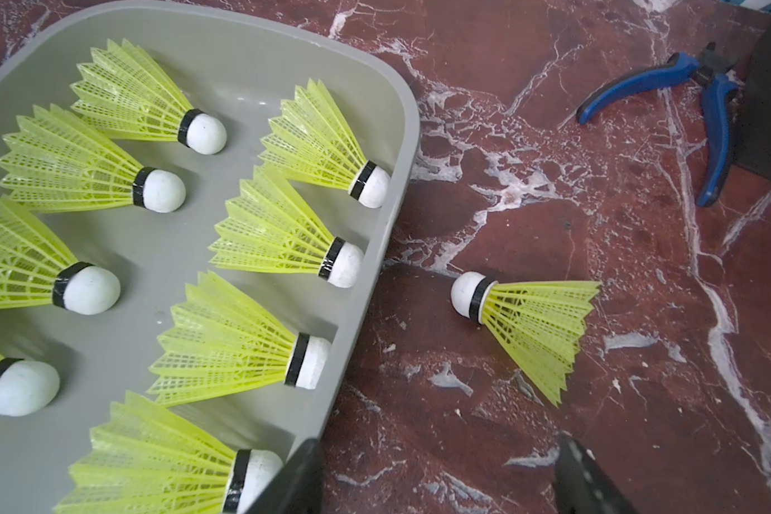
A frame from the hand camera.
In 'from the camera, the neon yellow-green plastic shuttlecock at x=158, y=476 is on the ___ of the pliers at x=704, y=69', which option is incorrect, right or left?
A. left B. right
B
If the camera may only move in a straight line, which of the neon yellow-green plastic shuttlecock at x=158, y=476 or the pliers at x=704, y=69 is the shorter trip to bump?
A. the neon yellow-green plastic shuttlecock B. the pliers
A
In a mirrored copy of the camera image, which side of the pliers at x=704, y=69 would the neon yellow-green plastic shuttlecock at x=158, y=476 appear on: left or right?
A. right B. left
A
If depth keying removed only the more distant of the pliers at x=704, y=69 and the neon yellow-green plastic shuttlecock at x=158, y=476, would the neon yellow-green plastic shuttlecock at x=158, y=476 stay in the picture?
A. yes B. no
A
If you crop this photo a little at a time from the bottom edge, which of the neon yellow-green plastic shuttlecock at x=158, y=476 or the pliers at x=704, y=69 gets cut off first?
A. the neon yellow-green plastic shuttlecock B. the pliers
A
